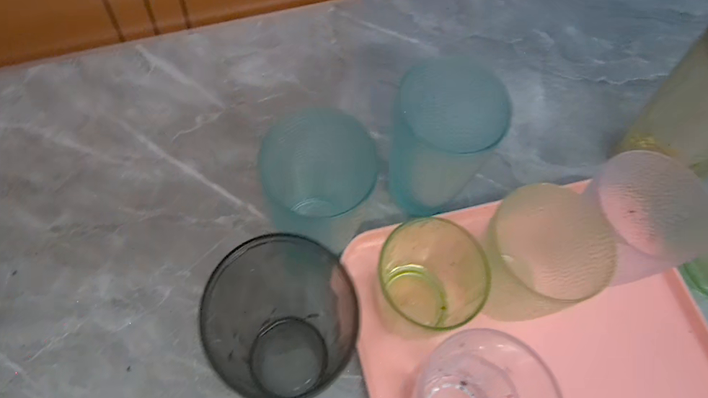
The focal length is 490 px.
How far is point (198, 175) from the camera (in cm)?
43.9
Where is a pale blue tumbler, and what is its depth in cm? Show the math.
Position in the image: (453, 111)
Opposite edges: (393, 132), (497, 144)
Span in pixels = √((497 − 393)² + (144 − 132)²) = 105 px
Physical span ≈ 6.9 cm
Distance = focal length × physical span / span in pixels = 490 × 6.9 / 105 = 32.2 cm
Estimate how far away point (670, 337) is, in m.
0.382
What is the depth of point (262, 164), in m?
0.315
